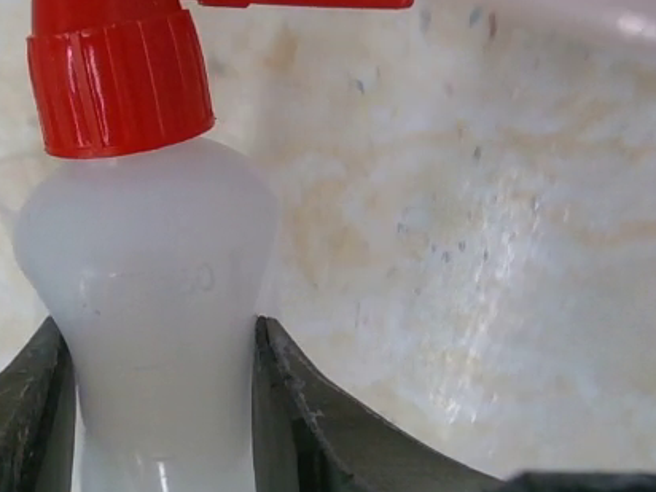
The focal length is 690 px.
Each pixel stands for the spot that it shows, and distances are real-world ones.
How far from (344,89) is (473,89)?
0.162ft

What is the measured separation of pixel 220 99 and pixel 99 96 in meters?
0.175

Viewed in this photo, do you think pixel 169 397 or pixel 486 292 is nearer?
pixel 169 397

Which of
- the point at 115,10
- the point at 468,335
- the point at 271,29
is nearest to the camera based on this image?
the point at 115,10

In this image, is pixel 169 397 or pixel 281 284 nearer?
pixel 169 397

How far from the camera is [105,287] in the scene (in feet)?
0.394

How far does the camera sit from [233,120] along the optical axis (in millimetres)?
289

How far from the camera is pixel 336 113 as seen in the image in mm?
287

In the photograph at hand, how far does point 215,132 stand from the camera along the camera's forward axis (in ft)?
0.952

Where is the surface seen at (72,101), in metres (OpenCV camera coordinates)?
(-0.045, -0.026, 0.116)

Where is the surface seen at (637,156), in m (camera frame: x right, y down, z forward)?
(0.115, -0.034, 0.287)

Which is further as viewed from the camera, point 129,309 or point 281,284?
point 281,284

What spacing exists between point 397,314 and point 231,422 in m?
0.169

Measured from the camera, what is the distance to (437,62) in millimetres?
283

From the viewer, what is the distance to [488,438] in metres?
0.311

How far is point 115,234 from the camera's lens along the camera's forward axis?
0.119 m

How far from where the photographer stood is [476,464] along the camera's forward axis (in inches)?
12.31

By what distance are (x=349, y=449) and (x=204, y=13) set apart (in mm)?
239

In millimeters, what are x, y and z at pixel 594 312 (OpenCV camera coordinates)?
(103, 26, 299)

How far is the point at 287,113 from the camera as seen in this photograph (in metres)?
0.288

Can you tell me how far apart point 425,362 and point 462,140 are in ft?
0.306

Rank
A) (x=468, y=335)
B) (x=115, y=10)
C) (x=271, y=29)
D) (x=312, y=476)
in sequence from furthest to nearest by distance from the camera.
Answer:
(x=468, y=335), (x=271, y=29), (x=115, y=10), (x=312, y=476)

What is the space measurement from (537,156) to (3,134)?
8.96 inches
